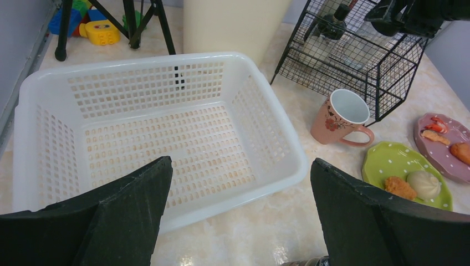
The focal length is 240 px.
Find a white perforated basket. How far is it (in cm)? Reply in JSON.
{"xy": [110, 114], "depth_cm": 41.1}
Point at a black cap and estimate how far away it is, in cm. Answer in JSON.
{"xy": [345, 12], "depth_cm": 48.1}
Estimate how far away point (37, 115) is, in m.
0.30
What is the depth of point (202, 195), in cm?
39.1
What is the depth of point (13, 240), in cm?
4.8
